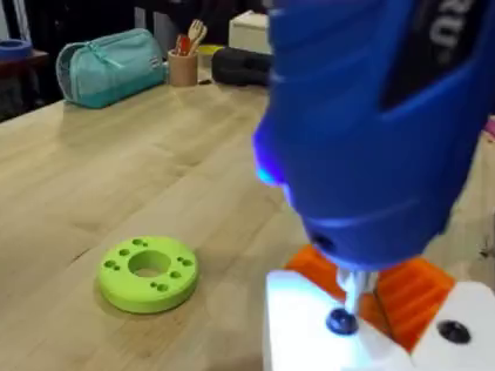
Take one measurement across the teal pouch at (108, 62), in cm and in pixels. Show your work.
Real size ≈ 10.9 cm
Endpoints: (103, 37), (117, 100)
Size in the image = √((117 − 103)² + (100 − 37)²) = 65 px
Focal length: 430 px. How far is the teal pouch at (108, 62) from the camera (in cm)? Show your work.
Distance = focal length × real size / size in the image = 430 × 10.9 / 65 = 72.1 cm
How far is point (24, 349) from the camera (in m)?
0.325
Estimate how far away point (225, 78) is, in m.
0.869
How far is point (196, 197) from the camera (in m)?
0.519
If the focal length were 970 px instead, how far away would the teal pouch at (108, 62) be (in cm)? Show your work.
Distance = focal length × real size / size in the image = 970 × 10.9 / 65 = 162.7 cm
